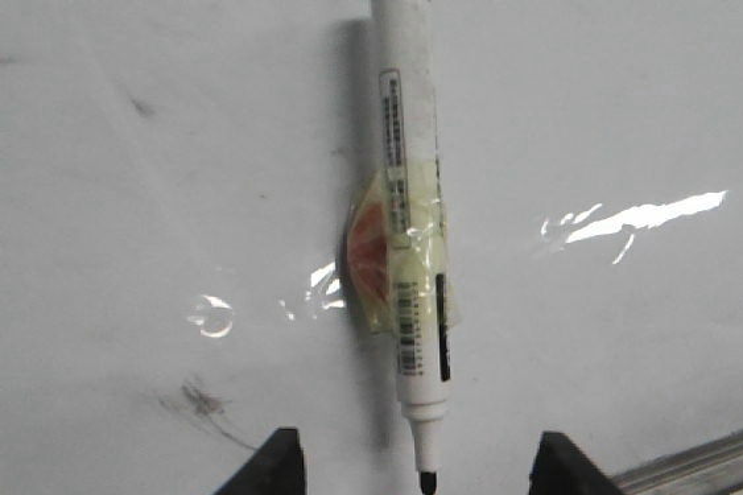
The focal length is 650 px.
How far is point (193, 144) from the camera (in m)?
0.169
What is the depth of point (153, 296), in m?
0.168
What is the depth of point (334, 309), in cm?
18.6
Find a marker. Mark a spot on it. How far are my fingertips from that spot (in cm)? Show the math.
Where the fingertips would meet: pixel (420, 475), depth ≈ 11.6 cm
Marker: pixel (403, 20), depth ≈ 17.4 cm
Ahead = object depth - fingertip depth = 17.4 - 11.6 = 5.8 cm
Right of the fingertips ≈ -0.5 cm
Down from the fingertips ≈ -10.5 cm
Straight-line distance = sqrt(ahead^2 + right^2 + down^2) = sqrt(5.8^2 + (-0.5)^2 + (-10.5)^2) = 12.0 cm
